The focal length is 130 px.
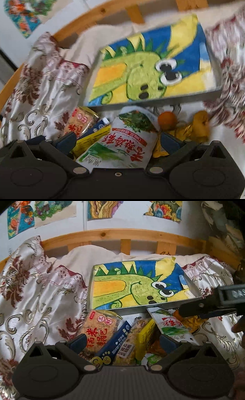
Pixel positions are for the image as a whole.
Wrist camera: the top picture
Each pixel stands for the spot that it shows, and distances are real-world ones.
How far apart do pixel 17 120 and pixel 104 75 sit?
35.8 cm

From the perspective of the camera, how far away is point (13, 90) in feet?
1.45

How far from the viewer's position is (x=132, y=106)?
0.845 ft

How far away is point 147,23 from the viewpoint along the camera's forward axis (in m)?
0.43

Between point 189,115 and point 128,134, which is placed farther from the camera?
point 189,115

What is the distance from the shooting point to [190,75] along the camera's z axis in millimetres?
249

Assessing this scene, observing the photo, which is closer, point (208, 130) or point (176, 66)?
point (208, 130)

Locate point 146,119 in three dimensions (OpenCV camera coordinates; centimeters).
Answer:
(4.3, 3.5, 23.0)

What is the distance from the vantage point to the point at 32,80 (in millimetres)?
428

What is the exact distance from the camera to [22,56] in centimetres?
82.9

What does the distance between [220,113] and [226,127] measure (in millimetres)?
31

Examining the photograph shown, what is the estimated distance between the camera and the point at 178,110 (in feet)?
0.77

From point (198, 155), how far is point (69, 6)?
70.2 centimetres

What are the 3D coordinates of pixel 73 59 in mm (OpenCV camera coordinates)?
(-188, -154, 459)

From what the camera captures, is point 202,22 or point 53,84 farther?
point 53,84

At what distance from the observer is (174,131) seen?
0.20 m

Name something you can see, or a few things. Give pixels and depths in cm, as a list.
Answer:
- white-and-green pouch [125,141]: 18.2 cm
- small orange ball [167,120]: 21.2 cm
- tray [151,102]: 24.9 cm

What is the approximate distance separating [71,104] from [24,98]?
204 millimetres
